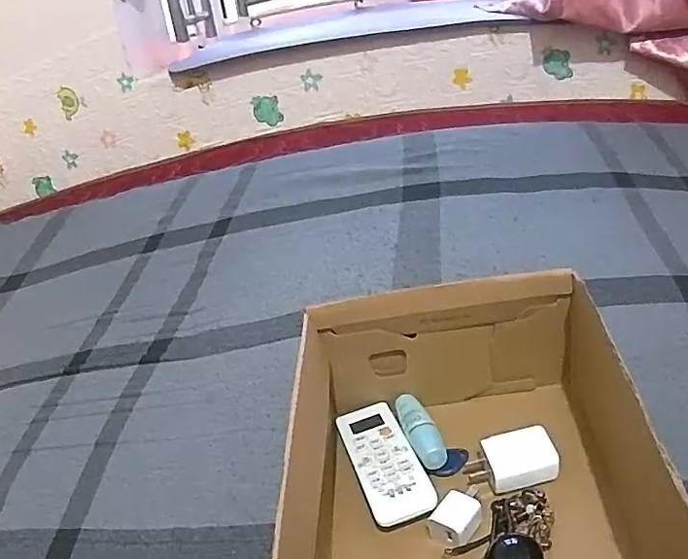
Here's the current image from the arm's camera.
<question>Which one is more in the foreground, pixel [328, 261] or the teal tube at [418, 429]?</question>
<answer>the teal tube at [418, 429]</answer>
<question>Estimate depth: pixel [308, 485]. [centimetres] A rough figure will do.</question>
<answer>35 centimetres</answer>
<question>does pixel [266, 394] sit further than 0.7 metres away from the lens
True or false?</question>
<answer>false</answer>
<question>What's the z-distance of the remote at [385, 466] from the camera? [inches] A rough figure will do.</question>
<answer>17 inches</answer>
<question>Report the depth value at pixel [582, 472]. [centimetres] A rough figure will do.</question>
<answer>41 centimetres</answer>
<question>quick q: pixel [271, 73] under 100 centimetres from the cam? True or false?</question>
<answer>false</answer>
